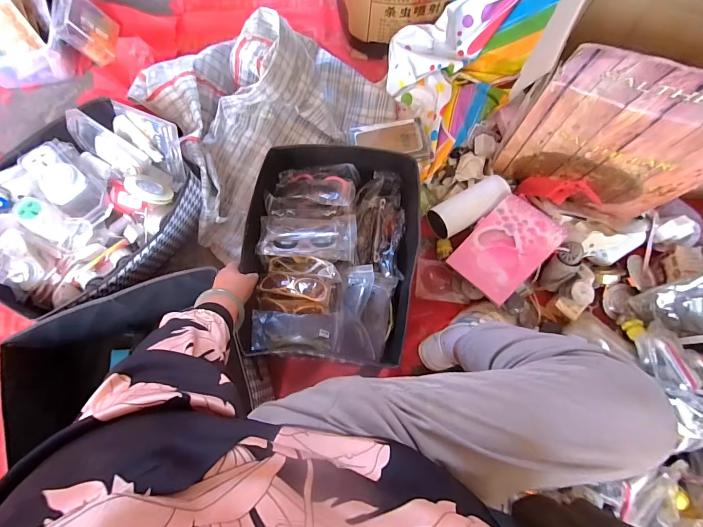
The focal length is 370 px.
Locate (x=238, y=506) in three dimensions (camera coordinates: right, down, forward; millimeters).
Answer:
(-57, 120, 182)

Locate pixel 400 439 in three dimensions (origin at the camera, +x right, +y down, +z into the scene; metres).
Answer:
(0.050, 0.185, 0.396)

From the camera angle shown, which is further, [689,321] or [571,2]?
[689,321]

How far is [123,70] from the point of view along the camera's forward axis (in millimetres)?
932

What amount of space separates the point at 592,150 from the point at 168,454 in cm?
76.2

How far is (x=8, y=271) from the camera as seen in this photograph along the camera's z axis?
658 mm

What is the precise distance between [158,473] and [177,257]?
2.610 ft

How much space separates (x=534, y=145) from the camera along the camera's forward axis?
0.737m

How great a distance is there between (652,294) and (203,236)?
995 millimetres

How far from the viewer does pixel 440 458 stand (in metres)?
0.386

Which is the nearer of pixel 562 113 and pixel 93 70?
pixel 562 113

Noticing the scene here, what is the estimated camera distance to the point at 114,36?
3.149 ft

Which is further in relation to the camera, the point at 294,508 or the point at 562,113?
the point at 562,113

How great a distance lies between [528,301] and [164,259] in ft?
2.759

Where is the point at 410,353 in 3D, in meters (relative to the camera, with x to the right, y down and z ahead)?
(0.131, 0.202, 0.850)

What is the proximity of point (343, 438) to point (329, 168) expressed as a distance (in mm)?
645

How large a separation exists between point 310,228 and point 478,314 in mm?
405

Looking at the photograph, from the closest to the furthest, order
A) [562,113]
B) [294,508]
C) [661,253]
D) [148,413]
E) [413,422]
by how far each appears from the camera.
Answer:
[294,508] < [148,413] < [413,422] < [562,113] < [661,253]

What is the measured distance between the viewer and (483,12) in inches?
35.70

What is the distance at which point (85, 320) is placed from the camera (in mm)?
696

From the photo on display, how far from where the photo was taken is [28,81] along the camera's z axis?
0.920 meters

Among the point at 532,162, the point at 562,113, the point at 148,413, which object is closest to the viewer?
the point at 148,413

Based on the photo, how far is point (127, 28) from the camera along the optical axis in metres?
1.011
